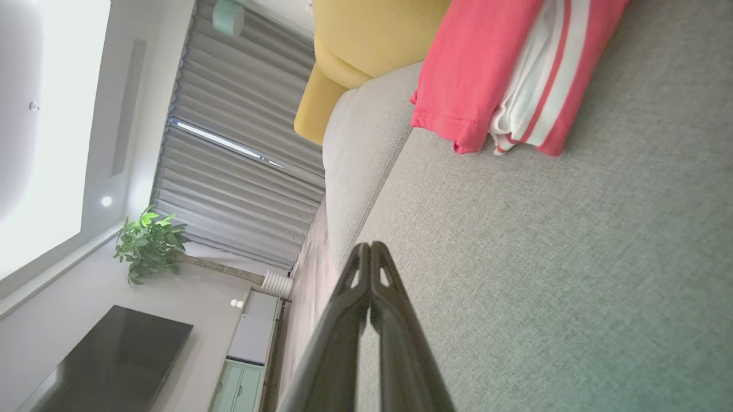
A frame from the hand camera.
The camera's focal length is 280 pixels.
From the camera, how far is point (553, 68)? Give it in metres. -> 0.147 metres
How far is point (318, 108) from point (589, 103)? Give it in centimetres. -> 274.7 centimetres
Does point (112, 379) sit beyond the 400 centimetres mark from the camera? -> no
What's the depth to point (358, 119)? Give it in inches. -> 38.7 inches
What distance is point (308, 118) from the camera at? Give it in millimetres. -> 2671 millimetres
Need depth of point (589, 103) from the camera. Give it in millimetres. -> 150 millimetres
